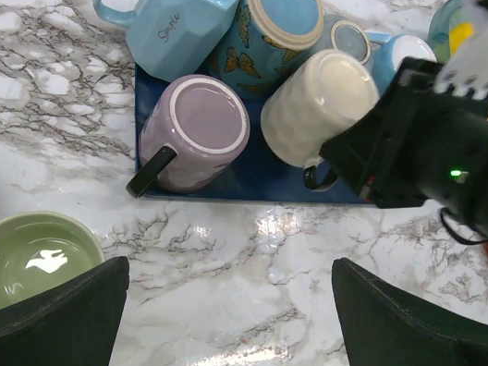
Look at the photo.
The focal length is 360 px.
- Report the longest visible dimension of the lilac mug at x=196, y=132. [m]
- Best guess, 0.113m.
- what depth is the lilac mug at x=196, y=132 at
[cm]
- It's roughly 30.1cm from the lens.
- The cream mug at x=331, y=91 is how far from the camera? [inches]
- Roughly 12.2in from the viewpoint.
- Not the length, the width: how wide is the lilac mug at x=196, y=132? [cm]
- 8.0cm or so.
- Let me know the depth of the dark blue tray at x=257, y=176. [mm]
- The camera is 418mm from the dark blue tray at x=257, y=176.
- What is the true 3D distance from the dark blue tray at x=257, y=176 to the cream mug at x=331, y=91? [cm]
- ~13.7cm
